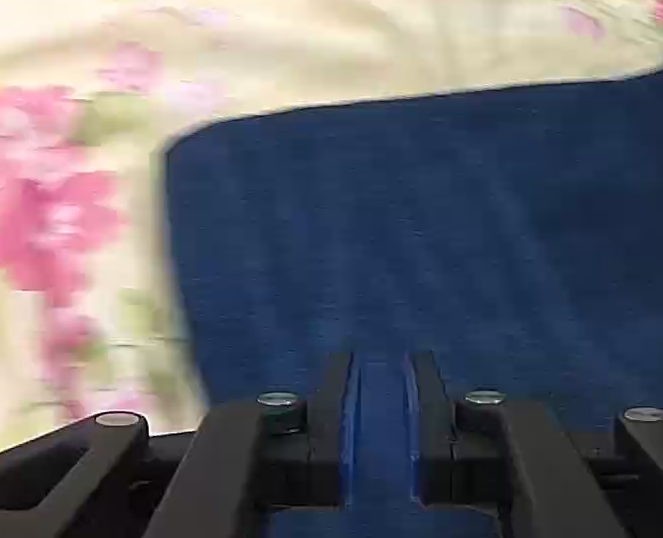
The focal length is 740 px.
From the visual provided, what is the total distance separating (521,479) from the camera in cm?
8.1

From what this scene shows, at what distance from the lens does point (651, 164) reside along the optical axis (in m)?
0.33

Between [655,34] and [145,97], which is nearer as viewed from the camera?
[145,97]

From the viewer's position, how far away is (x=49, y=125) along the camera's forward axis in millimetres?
330

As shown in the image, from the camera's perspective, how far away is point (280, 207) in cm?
30.6

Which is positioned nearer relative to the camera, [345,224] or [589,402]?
[589,402]

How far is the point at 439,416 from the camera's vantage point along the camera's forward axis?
11.1cm

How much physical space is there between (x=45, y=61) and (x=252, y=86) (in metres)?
0.11

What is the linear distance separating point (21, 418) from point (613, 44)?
1.148 ft

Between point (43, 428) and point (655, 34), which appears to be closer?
point (43, 428)

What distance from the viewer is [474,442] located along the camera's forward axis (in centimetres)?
10.2

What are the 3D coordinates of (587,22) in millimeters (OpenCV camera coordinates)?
(145, -139, 386)

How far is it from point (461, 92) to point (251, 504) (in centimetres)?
29.9

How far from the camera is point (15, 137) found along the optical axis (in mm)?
324

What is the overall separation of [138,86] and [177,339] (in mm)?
140

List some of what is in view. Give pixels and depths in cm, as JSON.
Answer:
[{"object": "jeans", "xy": [586, 243], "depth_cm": 30.1}]

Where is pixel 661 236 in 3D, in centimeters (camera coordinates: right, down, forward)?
(14.5, -1.2, 30.3)

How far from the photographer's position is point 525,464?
8.4 centimetres
